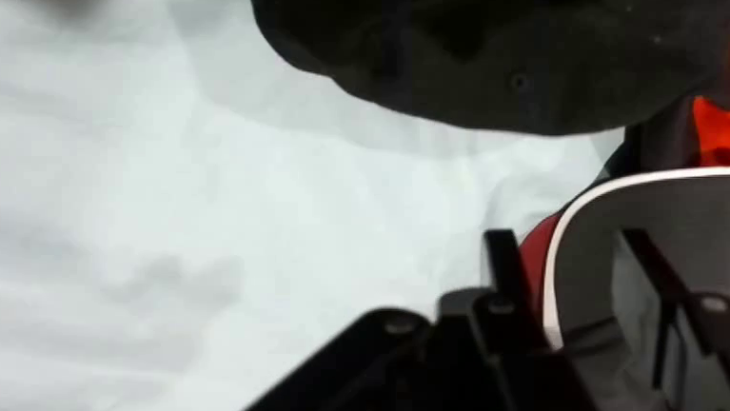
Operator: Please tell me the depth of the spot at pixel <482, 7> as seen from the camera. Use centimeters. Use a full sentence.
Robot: Along the camera's viewing axis, the spot at pixel <482, 7> is 20.7 cm out.
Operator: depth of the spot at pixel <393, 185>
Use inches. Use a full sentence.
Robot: The range from the camera to the spot at pixel <393, 185> is 13.3 in.
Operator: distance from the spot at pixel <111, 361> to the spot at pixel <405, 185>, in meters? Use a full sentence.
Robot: The actual distance between the spot at pixel <111, 361> and the spot at pixel <405, 185> is close to 0.163 m.
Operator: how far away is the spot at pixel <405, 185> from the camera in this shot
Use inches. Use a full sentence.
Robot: The estimated depth of the spot at pixel <405, 185> from the camera is 13.4 in.
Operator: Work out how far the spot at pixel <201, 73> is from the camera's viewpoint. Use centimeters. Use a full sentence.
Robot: Along the camera's viewing axis, the spot at pixel <201, 73> is 28.1 cm out.
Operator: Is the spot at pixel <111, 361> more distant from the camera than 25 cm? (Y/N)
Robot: Y
